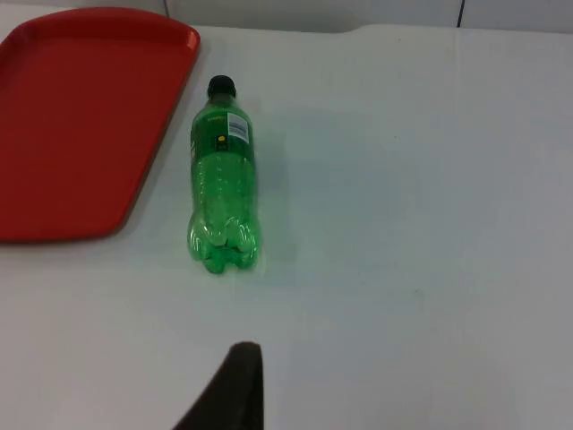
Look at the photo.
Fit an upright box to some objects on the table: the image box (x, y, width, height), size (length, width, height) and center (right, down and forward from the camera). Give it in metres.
green plastic bottle: [188, 75, 73, 198]; [0.231, 0.060, 0.061]; [-0.058, -0.055, 0.528] m

